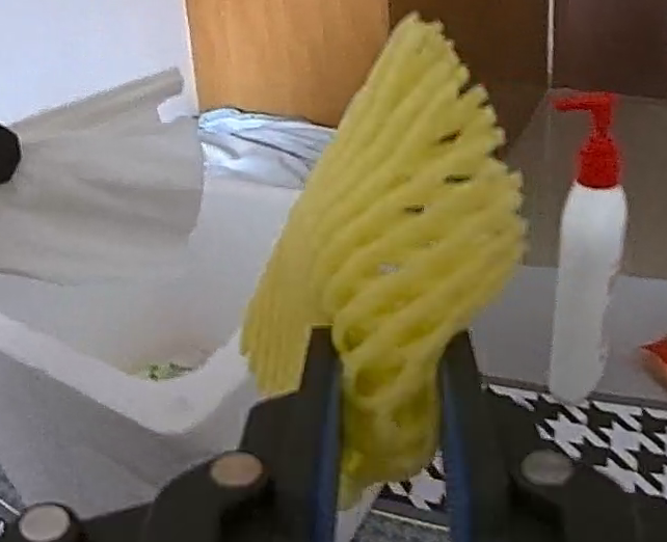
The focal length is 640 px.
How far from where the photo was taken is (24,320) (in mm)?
291

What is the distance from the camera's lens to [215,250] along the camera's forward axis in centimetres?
34.9

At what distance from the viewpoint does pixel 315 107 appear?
1499 mm

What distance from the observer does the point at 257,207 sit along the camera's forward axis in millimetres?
321

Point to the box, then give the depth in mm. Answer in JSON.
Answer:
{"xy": [65, 391], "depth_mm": 201}

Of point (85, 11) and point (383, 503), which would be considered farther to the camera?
point (85, 11)

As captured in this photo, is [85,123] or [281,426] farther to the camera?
[85,123]

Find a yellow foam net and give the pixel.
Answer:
(397, 202)

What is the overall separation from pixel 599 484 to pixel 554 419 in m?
0.32

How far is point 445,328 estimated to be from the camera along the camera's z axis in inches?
4.07

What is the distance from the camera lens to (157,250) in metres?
0.20

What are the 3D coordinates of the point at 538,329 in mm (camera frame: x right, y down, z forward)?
(149, 46, 451)

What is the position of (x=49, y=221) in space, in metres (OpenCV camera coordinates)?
(-0.084, -0.012, 0.175)

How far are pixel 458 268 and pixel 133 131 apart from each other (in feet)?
0.41

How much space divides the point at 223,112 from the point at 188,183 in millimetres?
1467

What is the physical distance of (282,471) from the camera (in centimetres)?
8.3

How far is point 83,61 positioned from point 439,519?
1264 millimetres

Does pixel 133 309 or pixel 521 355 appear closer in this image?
pixel 133 309

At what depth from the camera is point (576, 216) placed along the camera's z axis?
0.33 metres
